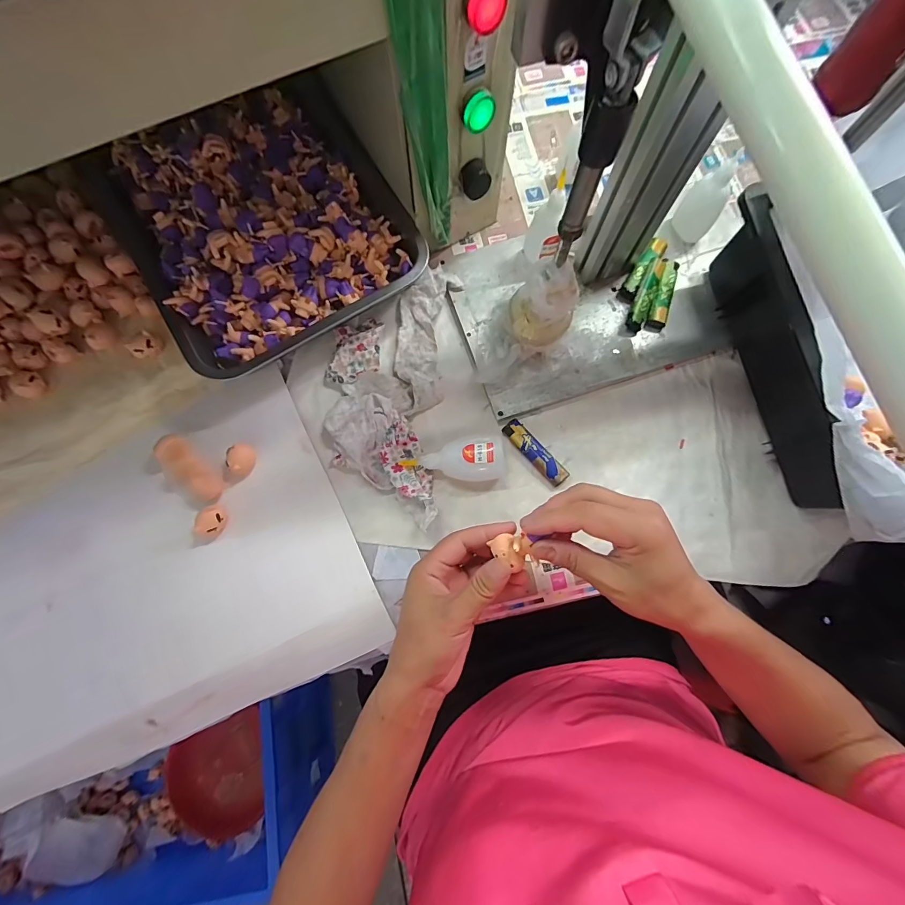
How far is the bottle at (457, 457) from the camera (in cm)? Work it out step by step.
Edges: (421, 465), (505, 457)
Physical size ≈ 8.3 cm
Size in the image = √((505 - 421)² + (465 - 457)²) = 84 px
Focal length ≈ 390 px
Distance from the camera = focal length · physical size / size in the image = 390 · 8.3 / 84 = 38.5 cm
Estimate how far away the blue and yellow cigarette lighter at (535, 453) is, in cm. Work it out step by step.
Edges: (507, 423), (563, 482)
Physical size ≈ 8.3 cm
Size in the image = √((563 - 507)² + (482 - 423)²) = 81 px
Distance from the camera = focal length · physical size / size in the image = 390 · 8.3 / 81 = 40.0 cm
